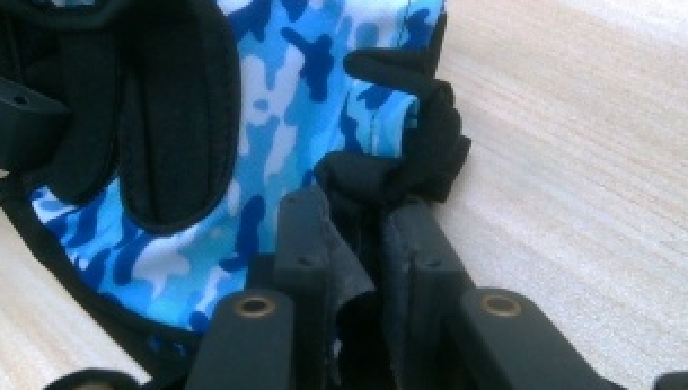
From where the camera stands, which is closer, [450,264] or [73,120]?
[450,264]

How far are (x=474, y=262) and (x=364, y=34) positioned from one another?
56 mm

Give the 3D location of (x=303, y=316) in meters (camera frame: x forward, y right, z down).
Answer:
(0.072, -0.006, 0.018)

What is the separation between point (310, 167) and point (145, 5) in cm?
4.4

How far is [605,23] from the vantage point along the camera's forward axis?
133mm

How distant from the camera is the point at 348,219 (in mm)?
94

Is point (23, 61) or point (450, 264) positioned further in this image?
point (23, 61)

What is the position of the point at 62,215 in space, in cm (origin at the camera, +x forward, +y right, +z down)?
(12.6, -7.6, 0.5)

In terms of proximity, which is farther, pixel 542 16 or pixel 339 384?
pixel 542 16

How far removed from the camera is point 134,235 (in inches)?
3.80

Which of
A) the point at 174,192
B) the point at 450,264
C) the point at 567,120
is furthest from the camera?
the point at 567,120

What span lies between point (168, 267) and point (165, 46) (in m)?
0.044

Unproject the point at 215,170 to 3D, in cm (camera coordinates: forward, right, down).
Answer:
(9.4, -2.5, -0.5)

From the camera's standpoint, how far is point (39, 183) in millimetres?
130

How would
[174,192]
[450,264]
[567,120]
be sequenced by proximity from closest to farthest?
1. [450,264]
2. [174,192]
3. [567,120]

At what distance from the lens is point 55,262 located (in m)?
0.126

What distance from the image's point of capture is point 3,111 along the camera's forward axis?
0.098 metres

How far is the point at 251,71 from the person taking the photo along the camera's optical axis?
95 mm

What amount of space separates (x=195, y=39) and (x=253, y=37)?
0.037ft

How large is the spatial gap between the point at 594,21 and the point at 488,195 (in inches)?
2.25

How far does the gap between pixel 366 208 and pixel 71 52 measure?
6.9cm

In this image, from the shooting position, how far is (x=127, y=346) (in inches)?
3.81

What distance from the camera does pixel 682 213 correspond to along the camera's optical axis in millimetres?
111
